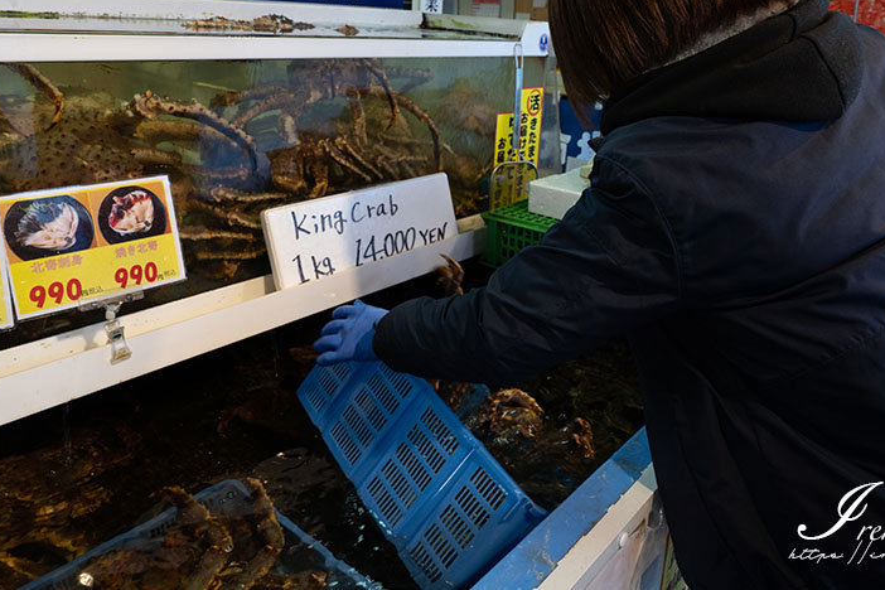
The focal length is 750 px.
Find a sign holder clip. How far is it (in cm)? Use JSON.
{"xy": [115, 323], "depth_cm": 90.8}
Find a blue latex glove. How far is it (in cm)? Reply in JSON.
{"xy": [348, 334], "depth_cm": 100.9}
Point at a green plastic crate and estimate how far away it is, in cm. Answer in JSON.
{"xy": [512, 231], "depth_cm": 138.1}
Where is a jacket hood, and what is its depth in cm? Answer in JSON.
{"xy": [757, 73], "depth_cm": 71.8}
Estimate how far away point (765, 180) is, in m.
0.72
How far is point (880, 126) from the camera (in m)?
0.76
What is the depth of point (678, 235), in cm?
72.9
